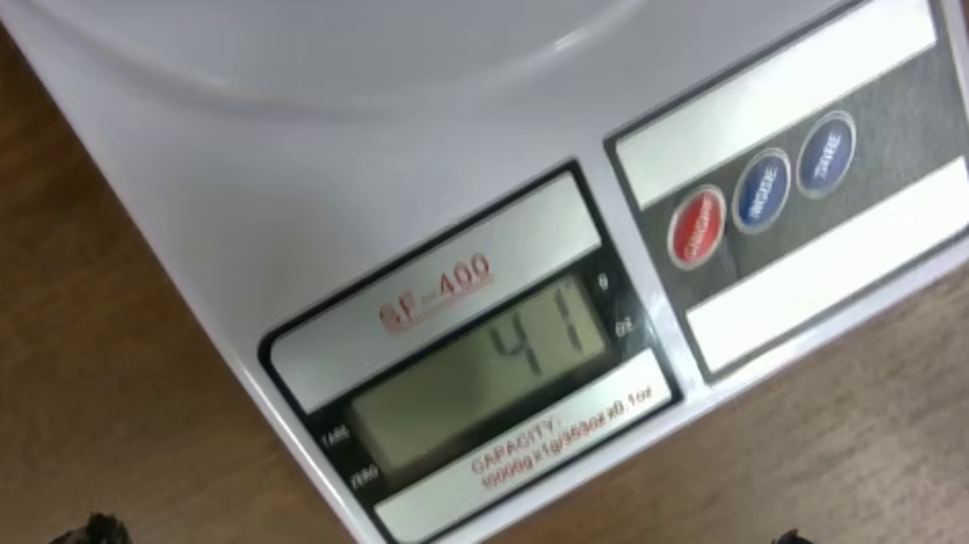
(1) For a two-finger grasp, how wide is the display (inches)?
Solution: 0.7 in
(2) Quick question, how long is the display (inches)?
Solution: 2.0 in
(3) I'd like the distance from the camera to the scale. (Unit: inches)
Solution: 4.8 in
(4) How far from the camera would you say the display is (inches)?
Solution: 5.1 in
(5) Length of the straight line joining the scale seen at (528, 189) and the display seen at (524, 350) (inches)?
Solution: 1.2 in
